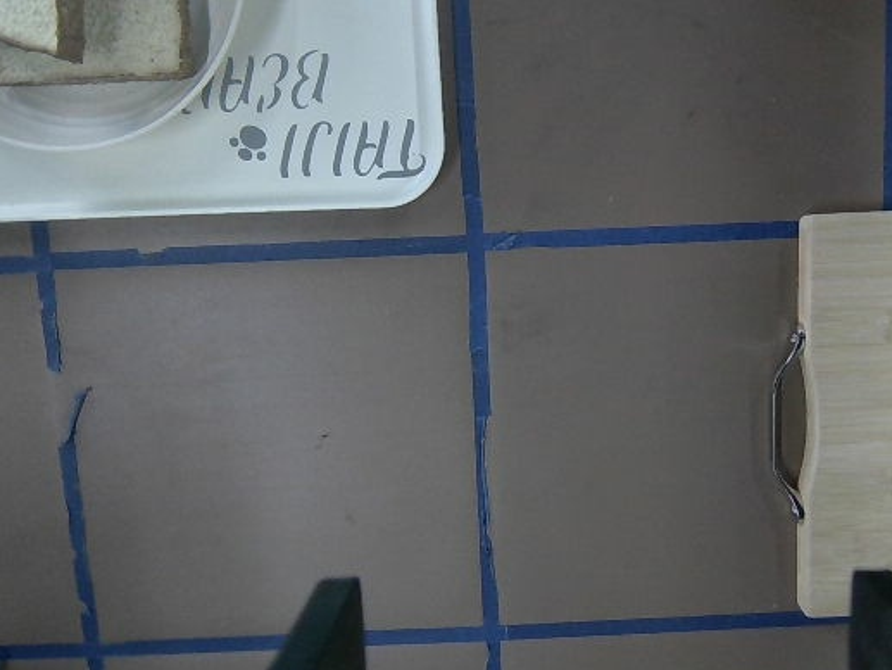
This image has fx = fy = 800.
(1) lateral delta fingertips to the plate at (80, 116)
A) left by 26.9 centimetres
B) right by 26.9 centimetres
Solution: A
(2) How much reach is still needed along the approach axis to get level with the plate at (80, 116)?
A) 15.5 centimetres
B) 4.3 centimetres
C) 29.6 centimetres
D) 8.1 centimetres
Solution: C
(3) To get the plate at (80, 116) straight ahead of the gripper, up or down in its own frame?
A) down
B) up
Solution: B
